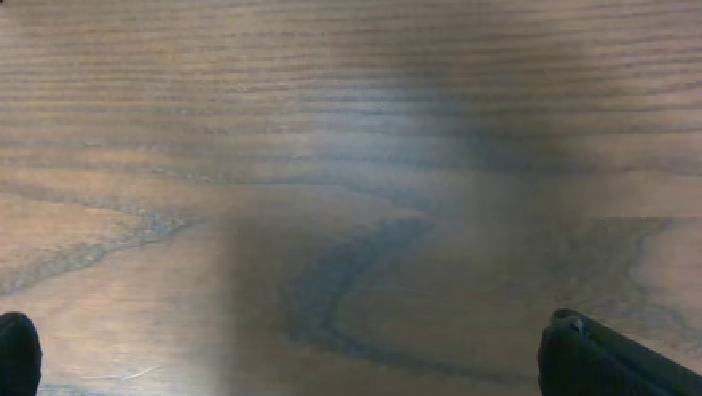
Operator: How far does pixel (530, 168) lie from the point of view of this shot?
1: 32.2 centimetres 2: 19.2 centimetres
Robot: 2
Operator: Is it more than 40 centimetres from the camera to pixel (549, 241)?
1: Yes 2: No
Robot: 2
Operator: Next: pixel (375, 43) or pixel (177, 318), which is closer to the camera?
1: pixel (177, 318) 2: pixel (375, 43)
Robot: 1
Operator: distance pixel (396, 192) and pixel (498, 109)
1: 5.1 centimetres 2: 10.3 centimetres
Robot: 1
